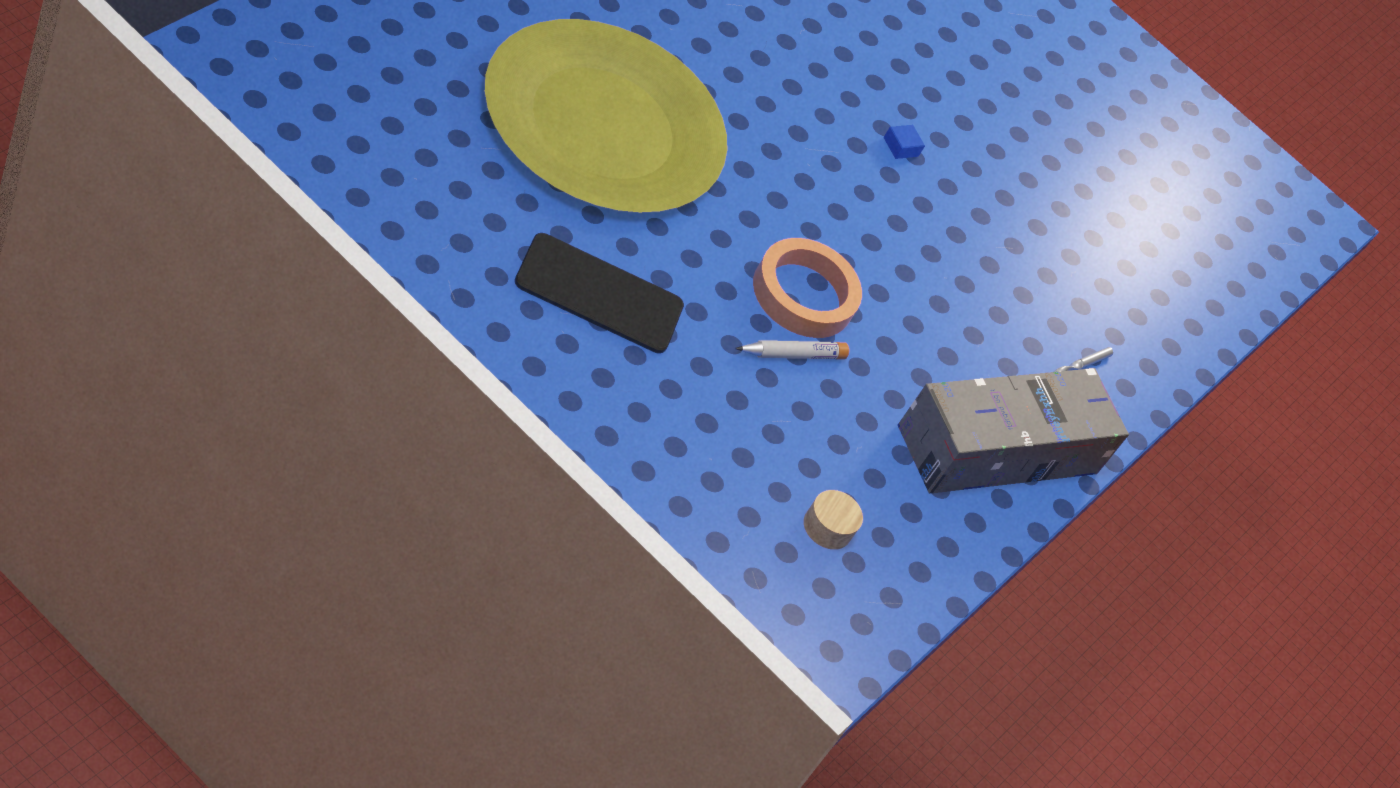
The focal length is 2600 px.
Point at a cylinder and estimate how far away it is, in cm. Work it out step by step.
Position in the image: (833, 519)
Edge pixels: (817, 543), (848, 496)
Size in pixels = √((848 - 817)² + (543 - 496)²) = 56 px
Actual size ≈ 5.3 cm
Depth = focal length · actual size / size in pixels = 2600 · 5.3 / 56 = 246.1 cm
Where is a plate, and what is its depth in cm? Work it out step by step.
Position in the image: (606, 115)
Edge pixels: (493, 55), (718, 175)
Size in pixels = √((718 - 493)² + (175 - 55)²) = 255 px
Actual size ≈ 24.9 cm
Depth = focal length · actual size / size in pixels = 2600 · 24.9 / 255 = 253.9 cm
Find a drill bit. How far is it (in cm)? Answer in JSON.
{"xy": [1088, 360], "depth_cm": 259.0}
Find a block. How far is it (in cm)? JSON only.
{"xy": [904, 141], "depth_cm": 267.5}
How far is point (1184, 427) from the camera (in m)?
3.61
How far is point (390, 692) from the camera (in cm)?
243.9
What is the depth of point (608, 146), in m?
2.54
